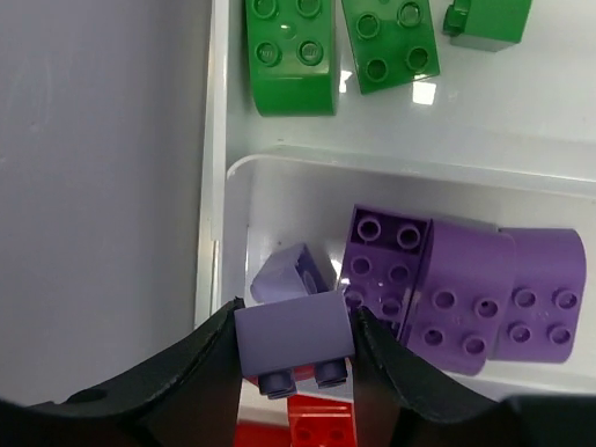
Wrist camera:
Which vertical edge of the picture, right or left, is nearest to the purple brick near <541, 321>?
(A) right
(B) left
-> (A)
Would a right-to-left scan of this photo reach the lime green lego near <385, 8> before the purple brick near <541, 321>?
(A) yes
(B) no
-> (B)
